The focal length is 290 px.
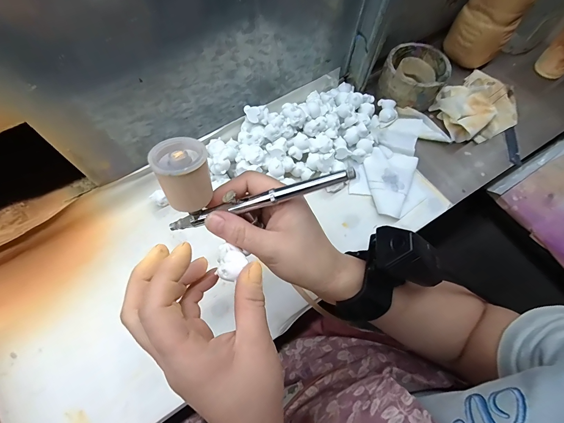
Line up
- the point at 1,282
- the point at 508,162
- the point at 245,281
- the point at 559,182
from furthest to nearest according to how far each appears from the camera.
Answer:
1. the point at 559,182
2. the point at 508,162
3. the point at 1,282
4. the point at 245,281

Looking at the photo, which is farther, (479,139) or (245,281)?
(479,139)

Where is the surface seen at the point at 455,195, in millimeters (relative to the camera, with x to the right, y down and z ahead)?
(231, -22, 384)

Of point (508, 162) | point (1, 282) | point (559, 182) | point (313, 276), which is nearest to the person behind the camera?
point (313, 276)

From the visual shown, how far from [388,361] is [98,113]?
40.0cm

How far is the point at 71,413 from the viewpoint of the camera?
10.92 inches

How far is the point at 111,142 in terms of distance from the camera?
287 millimetres

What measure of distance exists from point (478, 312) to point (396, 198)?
148 millimetres

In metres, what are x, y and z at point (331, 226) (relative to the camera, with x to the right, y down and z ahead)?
(0.063, 0.019, 0.365)

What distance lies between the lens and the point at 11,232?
299 mm

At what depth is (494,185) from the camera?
17.44 inches

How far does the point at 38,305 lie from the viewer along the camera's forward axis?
12.59 inches

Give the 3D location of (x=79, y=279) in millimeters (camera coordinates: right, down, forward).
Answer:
(-233, 79, 331)

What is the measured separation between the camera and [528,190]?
45.1 cm

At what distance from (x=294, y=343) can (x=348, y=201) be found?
0.23 m

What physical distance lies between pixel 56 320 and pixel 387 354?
379mm

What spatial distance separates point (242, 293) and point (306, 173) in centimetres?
22.5

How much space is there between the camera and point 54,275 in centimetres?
33.0

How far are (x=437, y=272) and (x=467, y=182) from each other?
21.6 centimetres

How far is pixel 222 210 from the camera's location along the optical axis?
0.677 feet

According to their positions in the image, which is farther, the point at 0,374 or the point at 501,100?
the point at 501,100

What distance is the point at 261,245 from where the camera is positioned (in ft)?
0.68
